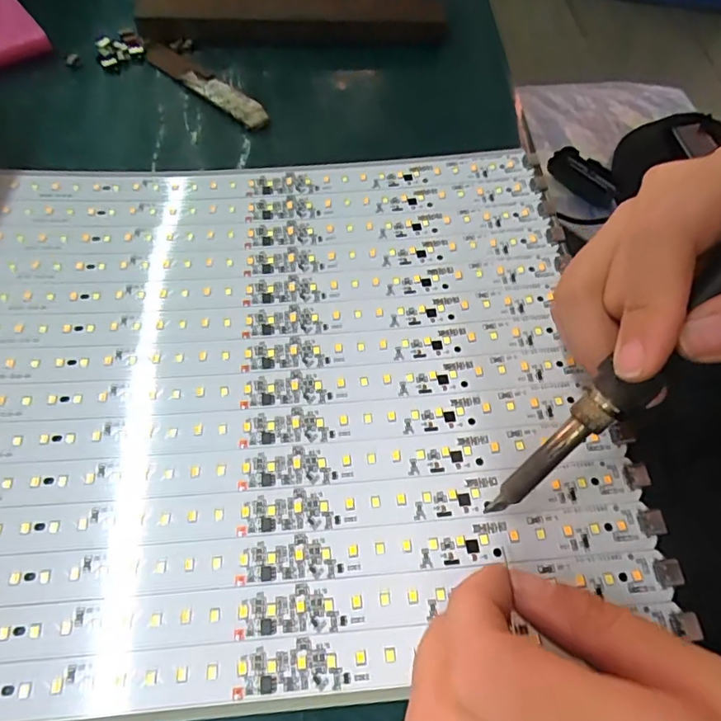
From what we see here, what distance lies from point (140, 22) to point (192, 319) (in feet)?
0.742

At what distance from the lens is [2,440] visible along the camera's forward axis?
0.205 m

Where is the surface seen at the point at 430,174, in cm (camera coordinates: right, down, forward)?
(3.7, -10.0, 27.7)

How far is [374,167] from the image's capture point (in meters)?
0.280

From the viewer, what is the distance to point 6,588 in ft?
0.593

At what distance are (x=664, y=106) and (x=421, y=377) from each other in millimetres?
968

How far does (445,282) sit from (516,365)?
0.053m

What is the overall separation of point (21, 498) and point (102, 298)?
93mm

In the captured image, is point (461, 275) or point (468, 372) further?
point (461, 275)

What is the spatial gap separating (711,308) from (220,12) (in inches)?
13.40

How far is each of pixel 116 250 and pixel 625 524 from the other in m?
0.253

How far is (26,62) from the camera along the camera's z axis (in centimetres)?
31.6

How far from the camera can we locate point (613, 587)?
0.181 m

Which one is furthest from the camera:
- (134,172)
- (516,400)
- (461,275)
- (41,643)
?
(134,172)

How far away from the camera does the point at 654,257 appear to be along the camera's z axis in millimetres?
149

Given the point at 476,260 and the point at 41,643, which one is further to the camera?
the point at 476,260

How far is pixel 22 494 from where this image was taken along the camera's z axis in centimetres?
19.6

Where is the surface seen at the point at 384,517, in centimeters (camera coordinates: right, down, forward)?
(0.9, 6.0, 19.6)

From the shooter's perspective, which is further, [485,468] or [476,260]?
[476,260]

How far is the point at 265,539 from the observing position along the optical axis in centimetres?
19.2

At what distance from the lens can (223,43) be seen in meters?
0.344

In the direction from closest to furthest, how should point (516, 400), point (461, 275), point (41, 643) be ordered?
point (41, 643), point (516, 400), point (461, 275)

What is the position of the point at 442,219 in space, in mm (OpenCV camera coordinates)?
(42, -72, 263)
